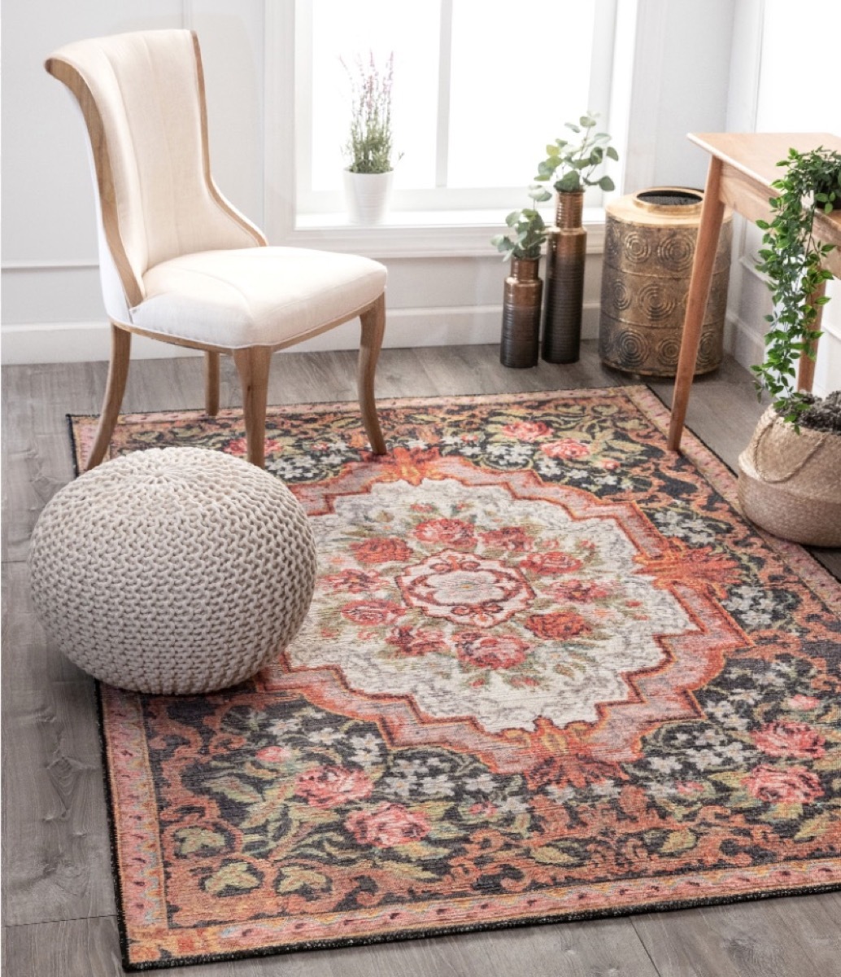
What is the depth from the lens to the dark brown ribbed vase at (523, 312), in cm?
400.4
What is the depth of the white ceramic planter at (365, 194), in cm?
404.7
